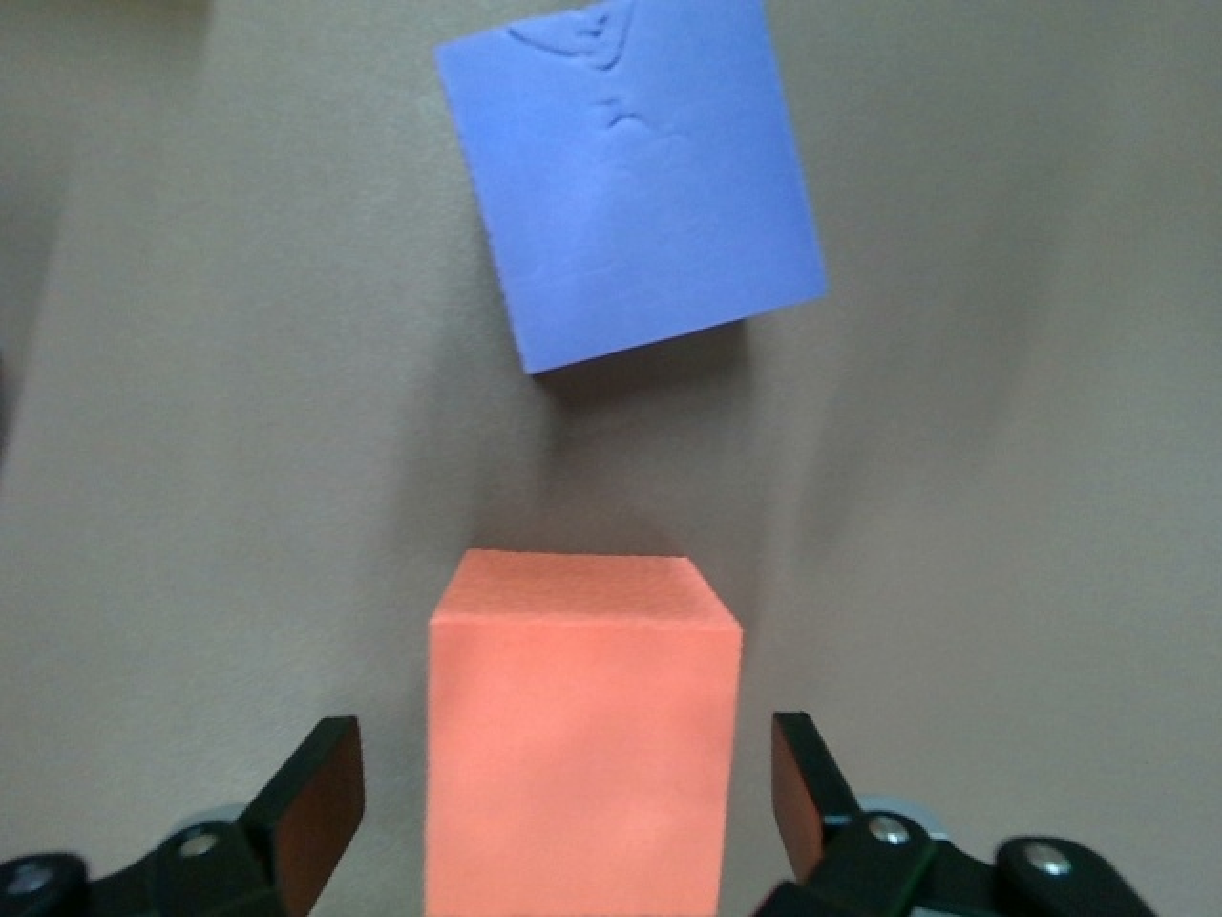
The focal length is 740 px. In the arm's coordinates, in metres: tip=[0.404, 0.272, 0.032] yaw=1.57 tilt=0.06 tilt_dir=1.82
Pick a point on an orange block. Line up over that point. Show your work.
Orange block: pixel (579, 736)
Where the gripper would land: (566, 730)
Error right in the image ≈ 0.003 m
Error up in the image ≈ 0.007 m
Image right, in the arm's axes = (cos(yaw), sin(yaw)) = (cos(1.57), sin(1.57)) = (0.001, 1.000)
Image up, in the arm's axes = (-sin(yaw), cos(yaw)) = (-1.000, 0.001)
Move = error right · image right + error up · image up = 0.003 · (0.001, 1.000) + 0.007 · (-1.000, 0.001) = (-0.007, 0.003) m
Target = tip + move = (0.404, 0.272) + (-0.007, 0.003) = (0.397, 0.275) m
Length of the move = √((-0.007)² + 0.003²) = 0.008 m
Lined up before moving (within 0.02 m)? 0.008 < 0.02, so yes
